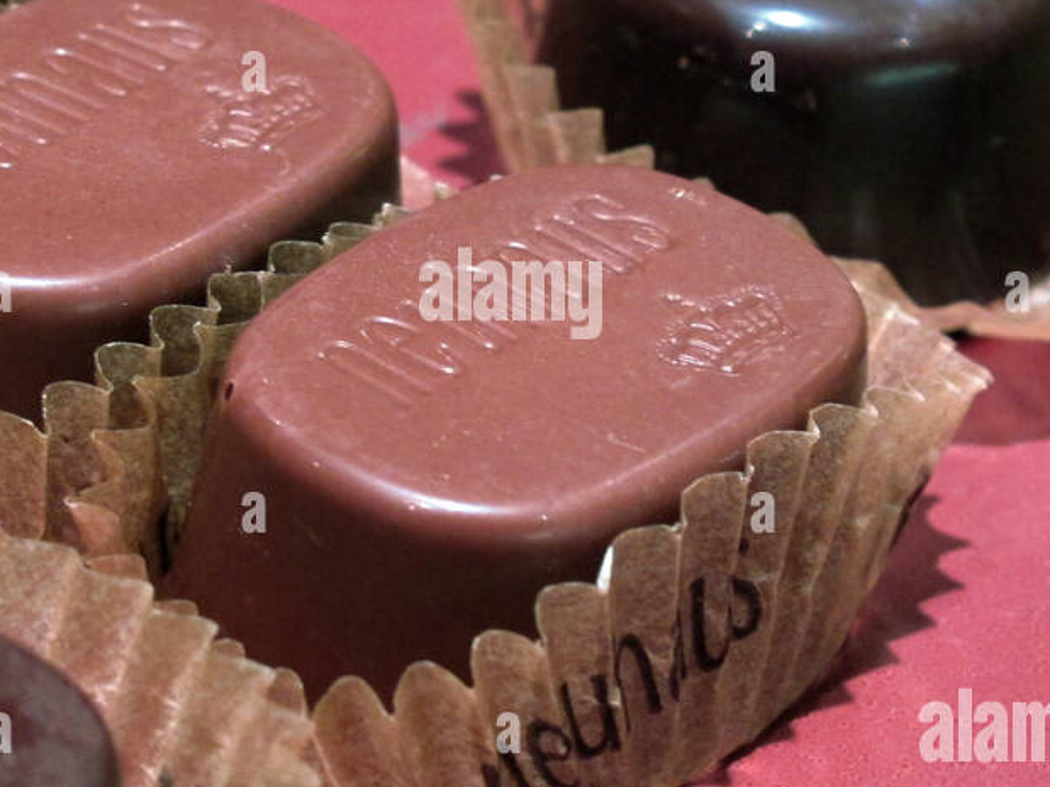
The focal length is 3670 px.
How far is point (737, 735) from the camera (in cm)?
17.5
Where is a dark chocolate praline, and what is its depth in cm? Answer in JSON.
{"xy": [832, 44], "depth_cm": 19.2}
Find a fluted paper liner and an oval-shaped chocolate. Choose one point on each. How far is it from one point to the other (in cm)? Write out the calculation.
Fluted paper liner: pixel (4, 458), depth ~ 17.1 cm
Oval-shaped chocolate: pixel (497, 411), depth ~ 16.3 cm
Gap in the image plane ~ 2.3 cm
Depth gap = 17.1 - 16.3 = 0.8 cm
Total distance = sqrt(gap in the image plane**2 + depth gap**2) = sqrt(2.3**2 + 0.8**2) = 2.4 cm
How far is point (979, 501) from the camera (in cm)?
19.3
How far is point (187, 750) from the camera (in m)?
0.159
